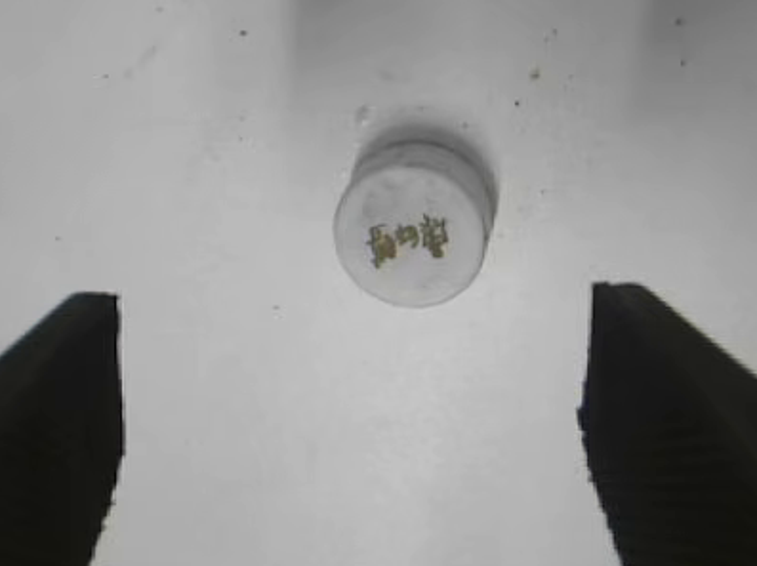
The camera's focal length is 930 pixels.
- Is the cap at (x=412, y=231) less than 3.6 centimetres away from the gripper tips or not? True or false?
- False.
